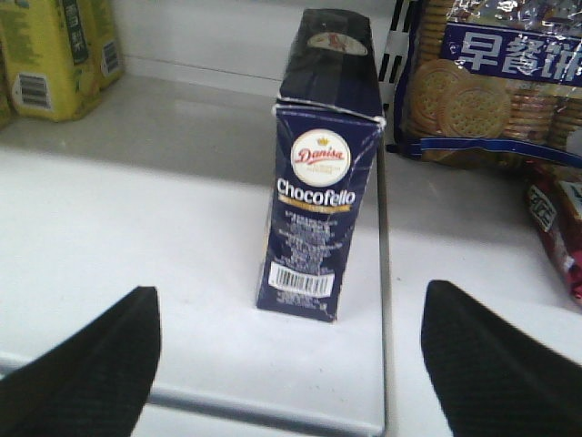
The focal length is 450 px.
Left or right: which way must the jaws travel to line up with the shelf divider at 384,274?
right

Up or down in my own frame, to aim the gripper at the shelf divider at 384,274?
down

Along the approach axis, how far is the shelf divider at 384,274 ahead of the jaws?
14.3 centimeters

